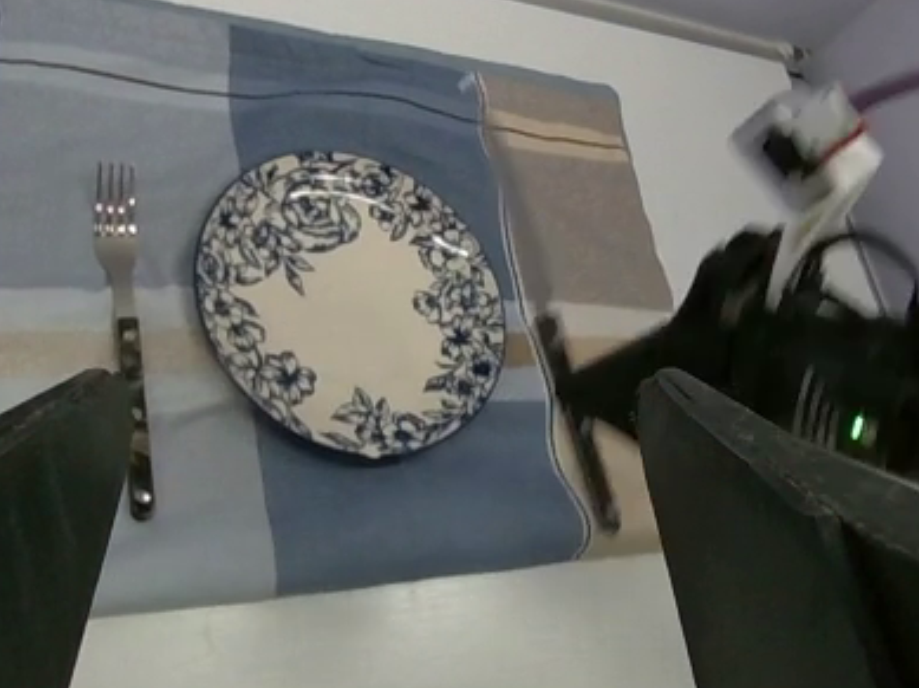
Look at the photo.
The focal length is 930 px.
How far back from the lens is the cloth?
576 millimetres
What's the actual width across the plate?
214 millimetres
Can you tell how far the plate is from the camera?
608 millimetres
